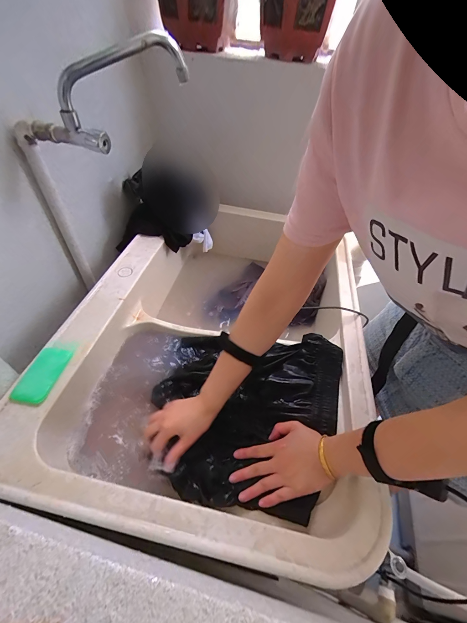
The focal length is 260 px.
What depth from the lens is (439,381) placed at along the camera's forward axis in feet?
1.251

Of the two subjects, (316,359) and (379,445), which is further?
(316,359)

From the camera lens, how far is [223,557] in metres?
0.316

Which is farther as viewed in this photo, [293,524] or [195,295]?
[195,295]

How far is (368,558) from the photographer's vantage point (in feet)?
1.053

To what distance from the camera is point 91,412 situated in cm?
49.6

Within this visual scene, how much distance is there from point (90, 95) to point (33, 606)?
64.9 centimetres

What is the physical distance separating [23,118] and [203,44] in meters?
0.568

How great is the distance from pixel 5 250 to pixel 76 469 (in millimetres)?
418

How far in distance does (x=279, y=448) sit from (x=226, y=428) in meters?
0.108

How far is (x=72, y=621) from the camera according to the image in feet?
0.617

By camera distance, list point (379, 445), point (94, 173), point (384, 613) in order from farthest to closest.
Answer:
point (94, 173), point (384, 613), point (379, 445)

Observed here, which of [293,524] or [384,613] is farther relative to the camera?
[384,613]

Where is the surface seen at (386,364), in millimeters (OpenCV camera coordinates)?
(277, 96, 474)

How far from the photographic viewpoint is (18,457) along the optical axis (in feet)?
1.199

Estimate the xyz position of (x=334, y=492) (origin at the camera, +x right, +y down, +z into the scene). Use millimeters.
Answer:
(151, 268, 388)

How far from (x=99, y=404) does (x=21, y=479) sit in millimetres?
165

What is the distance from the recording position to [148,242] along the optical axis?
0.713m

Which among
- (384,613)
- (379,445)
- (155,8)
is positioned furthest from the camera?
(155,8)

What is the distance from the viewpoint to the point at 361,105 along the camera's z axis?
20.9 cm

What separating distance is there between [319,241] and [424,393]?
317 millimetres

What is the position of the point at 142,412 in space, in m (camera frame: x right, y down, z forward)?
(-0.180, 0.200, 0.515)

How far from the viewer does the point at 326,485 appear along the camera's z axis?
0.393 metres
